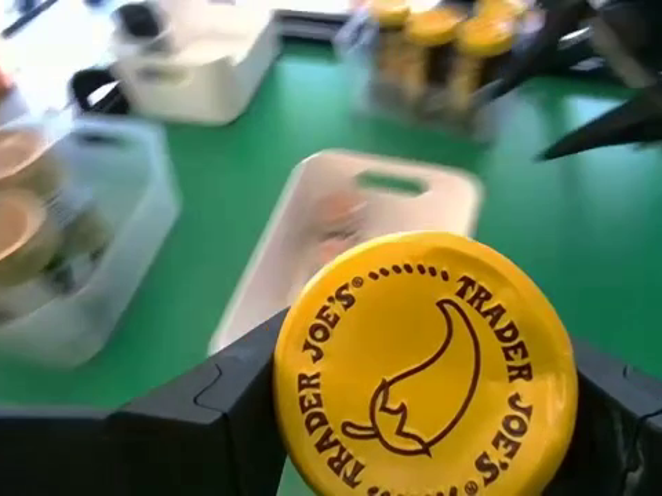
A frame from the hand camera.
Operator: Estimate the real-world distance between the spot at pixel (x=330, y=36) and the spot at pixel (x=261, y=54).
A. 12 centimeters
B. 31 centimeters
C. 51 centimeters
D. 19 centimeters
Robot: A
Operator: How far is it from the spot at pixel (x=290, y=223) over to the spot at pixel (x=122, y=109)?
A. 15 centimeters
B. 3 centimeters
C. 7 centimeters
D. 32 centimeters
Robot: D
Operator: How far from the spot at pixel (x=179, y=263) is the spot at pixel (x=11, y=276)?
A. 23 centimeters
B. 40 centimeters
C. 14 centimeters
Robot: C
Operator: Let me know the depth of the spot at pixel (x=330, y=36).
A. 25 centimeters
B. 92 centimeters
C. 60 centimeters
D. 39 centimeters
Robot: C
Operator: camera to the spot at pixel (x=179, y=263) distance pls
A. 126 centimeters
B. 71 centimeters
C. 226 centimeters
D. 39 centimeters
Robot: D
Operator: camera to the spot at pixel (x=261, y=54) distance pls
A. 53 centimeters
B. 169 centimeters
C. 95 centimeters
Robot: A
